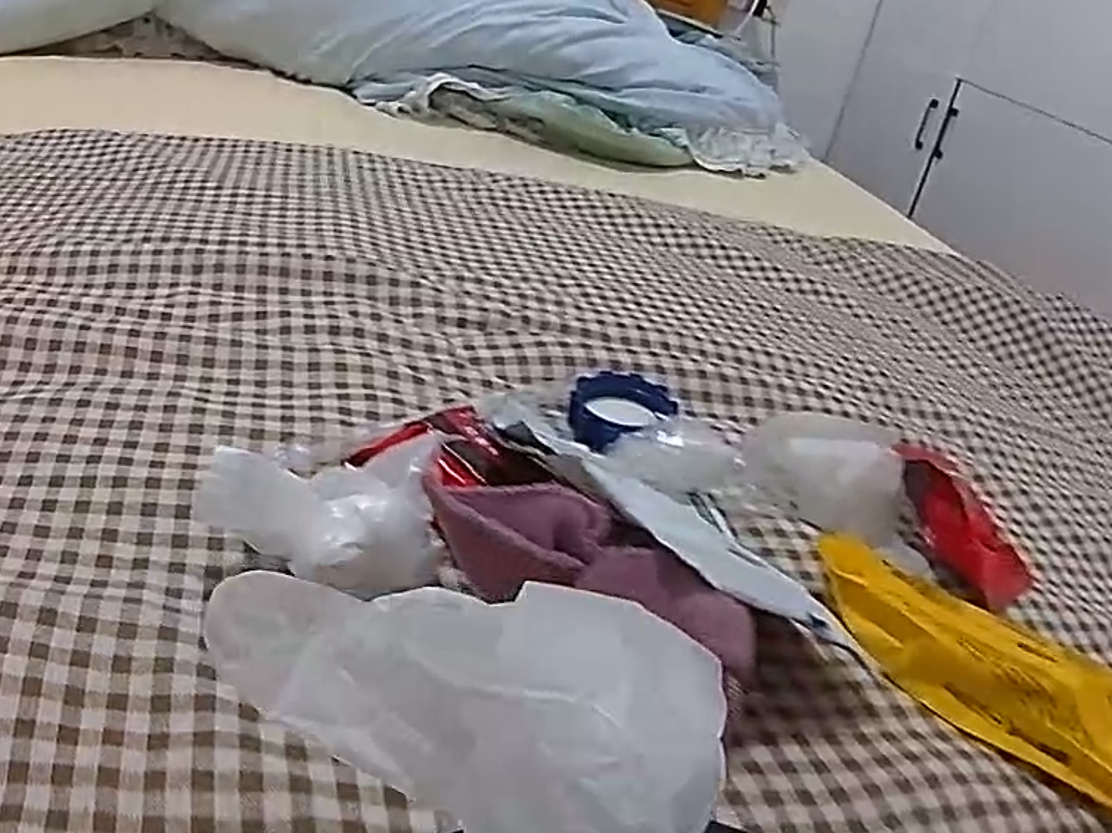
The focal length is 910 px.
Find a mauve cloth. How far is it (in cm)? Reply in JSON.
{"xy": [512, 532], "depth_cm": 25.0}
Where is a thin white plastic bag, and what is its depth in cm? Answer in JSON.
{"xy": [553, 720], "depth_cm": 9.0}
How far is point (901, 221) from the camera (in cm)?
116.2
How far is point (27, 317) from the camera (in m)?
0.371
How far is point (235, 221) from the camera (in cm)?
55.8
